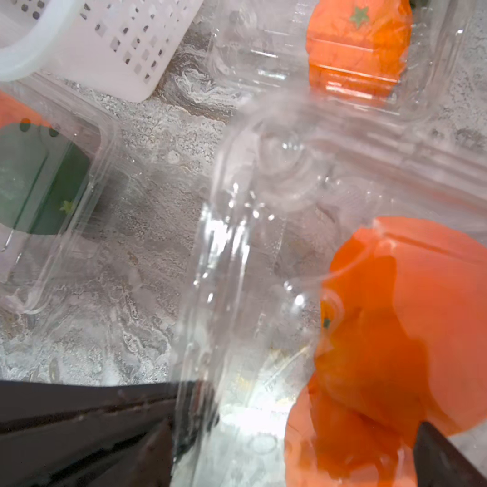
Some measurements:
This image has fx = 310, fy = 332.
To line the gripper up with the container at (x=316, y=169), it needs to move 19 mm to the right.
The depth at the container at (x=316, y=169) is 220 mm.
